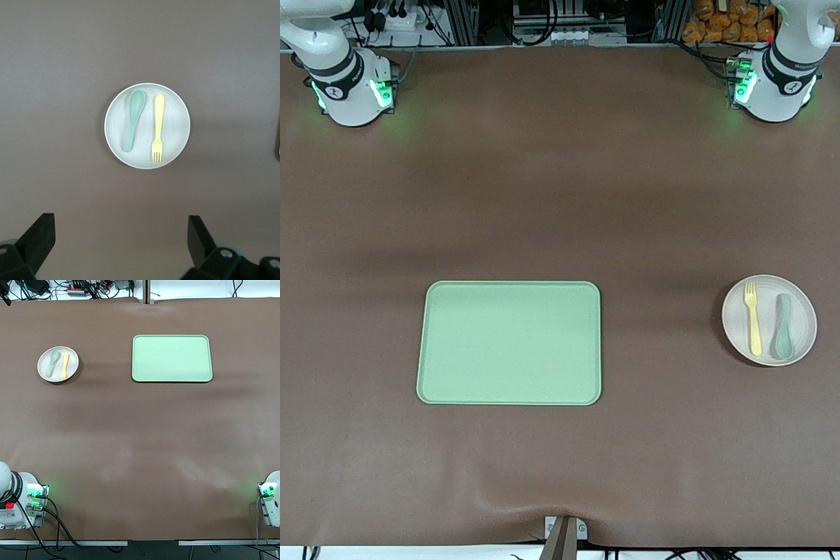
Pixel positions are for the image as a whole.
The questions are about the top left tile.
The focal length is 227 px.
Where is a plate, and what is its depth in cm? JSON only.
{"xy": [174, 125], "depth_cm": 54.6}
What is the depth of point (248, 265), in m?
0.106
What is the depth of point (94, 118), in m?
0.528
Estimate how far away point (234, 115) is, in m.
0.561
